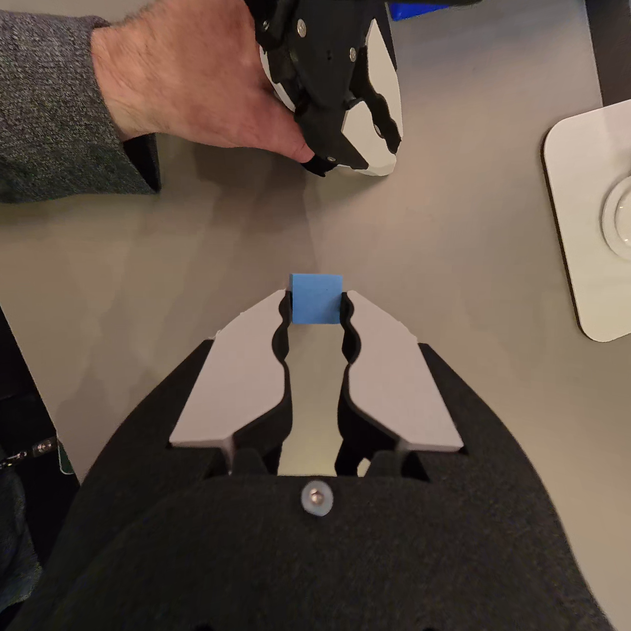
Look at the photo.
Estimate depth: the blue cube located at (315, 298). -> ~5.2 in
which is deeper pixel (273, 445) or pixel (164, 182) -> pixel (164, 182)
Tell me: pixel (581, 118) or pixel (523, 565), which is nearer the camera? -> pixel (523, 565)
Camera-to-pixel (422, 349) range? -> ~3.6 in
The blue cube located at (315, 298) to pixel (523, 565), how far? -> ~4.2 in
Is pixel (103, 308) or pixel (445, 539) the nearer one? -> pixel (445, 539)
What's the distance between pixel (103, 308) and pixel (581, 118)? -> ~18.7 in
